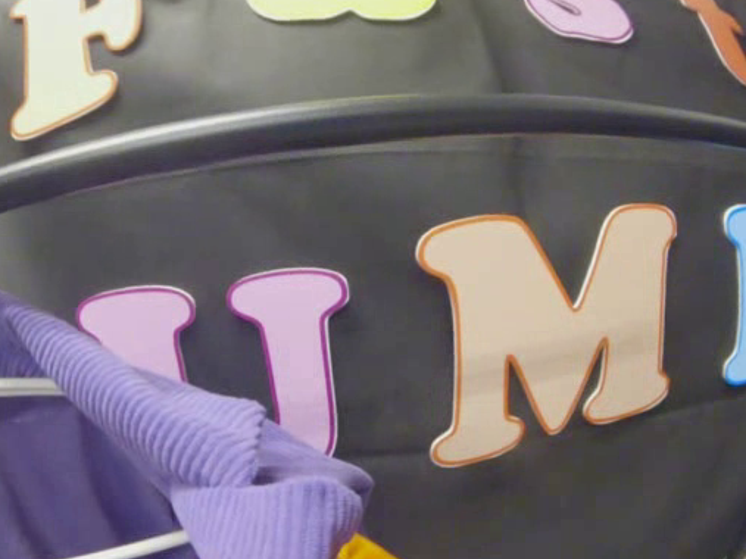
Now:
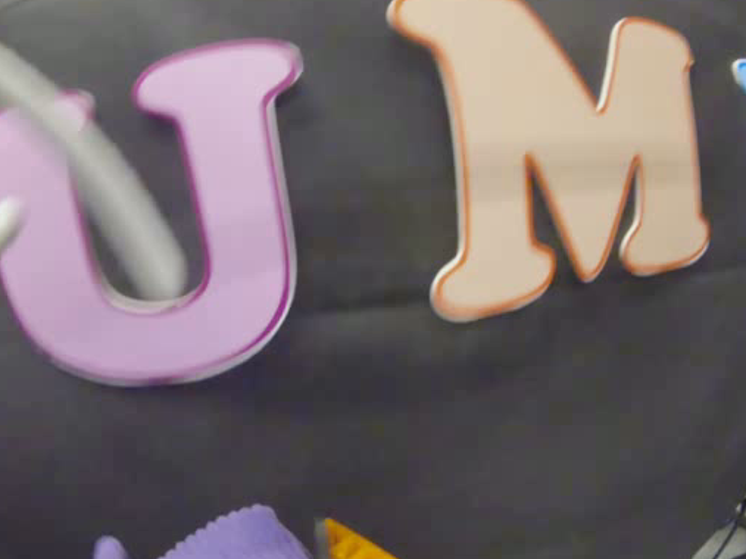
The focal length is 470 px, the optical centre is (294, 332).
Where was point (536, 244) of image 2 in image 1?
[509, 417]
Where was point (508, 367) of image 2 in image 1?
[485, 495]
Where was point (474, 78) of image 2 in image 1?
[471, 305]
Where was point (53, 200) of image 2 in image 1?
[165, 370]
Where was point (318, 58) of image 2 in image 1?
[363, 281]
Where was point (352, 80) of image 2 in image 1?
[387, 295]
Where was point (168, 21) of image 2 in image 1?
[249, 235]
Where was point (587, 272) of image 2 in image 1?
[552, 429]
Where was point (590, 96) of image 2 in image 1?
[569, 297]
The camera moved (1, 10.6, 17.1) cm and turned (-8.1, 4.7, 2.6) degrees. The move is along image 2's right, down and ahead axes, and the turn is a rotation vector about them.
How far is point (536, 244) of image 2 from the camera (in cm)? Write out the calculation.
In image 1: (509, 417)
Lens distortion: too large to triangulate
Estimated depth ~ 34.1 cm
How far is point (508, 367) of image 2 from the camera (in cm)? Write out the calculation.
In image 1: (485, 495)
Lens distortion: too large to triangulate
Estimated depth ~ 38.2 cm
